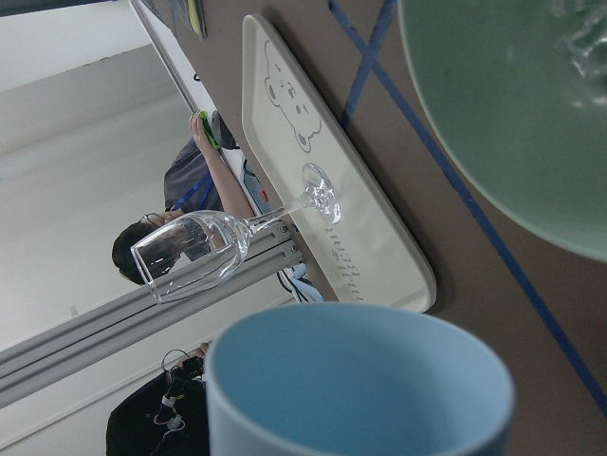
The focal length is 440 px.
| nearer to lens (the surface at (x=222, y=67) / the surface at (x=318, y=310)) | the surface at (x=318, y=310) |
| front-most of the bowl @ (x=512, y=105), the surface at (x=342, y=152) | the bowl @ (x=512, y=105) |
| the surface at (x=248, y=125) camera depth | 64.6 cm |
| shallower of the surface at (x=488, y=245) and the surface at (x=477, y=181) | the surface at (x=477, y=181) |
